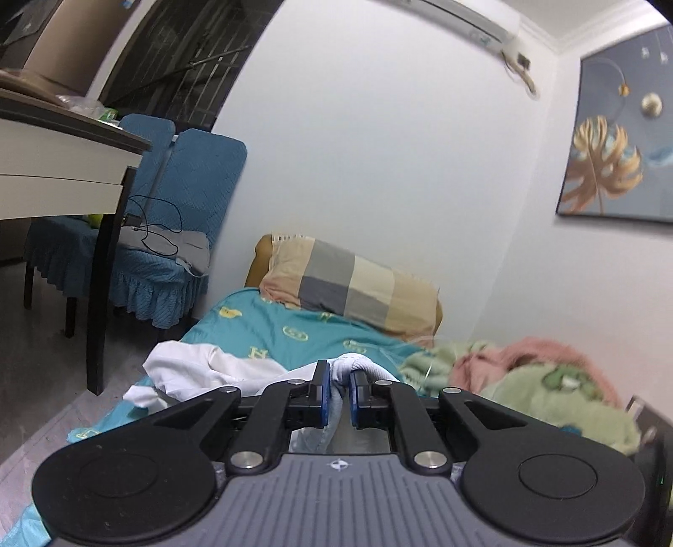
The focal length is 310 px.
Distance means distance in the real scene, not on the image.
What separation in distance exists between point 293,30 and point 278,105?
454mm

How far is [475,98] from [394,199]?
28.99 inches

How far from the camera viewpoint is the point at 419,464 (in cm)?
5.8

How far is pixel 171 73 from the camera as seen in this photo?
117.6cm

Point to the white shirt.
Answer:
[219, 370]

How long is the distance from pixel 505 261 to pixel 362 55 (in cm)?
125.8

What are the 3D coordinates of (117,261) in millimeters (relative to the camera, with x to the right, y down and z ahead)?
(-762, -114, 877)

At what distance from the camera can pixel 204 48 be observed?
3.958 ft

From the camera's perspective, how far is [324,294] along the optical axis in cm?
109.5

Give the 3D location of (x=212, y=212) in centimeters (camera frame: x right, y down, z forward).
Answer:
(-55.9, -36.1, 126.5)

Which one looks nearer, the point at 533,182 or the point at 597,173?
the point at 597,173

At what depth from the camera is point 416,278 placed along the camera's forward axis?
1315 millimetres

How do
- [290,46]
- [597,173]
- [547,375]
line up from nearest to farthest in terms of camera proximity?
[547,375] → [597,173] → [290,46]

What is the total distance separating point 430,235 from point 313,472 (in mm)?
1439

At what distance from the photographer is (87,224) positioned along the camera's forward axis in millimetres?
886

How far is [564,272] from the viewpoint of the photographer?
3.340 feet

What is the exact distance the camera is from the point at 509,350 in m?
0.708

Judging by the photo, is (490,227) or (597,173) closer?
(597,173)
